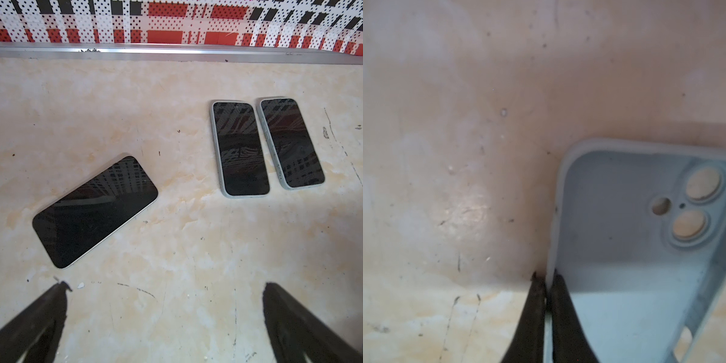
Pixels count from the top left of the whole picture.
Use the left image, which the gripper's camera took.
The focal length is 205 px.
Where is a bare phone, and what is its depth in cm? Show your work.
Pixel: (94, 212)
Opposite edges: (78, 187), (110, 233)
Size in pixels = √((110 - 78)² + (233 - 187)²) = 56 px
True size ≈ 6.9 cm
Distance = focal length × true size / size in pixels = 205 × 6.9 / 56 = 25.3 cm
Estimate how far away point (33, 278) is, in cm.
23.0
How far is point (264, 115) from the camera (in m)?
0.336
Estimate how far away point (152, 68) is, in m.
0.346
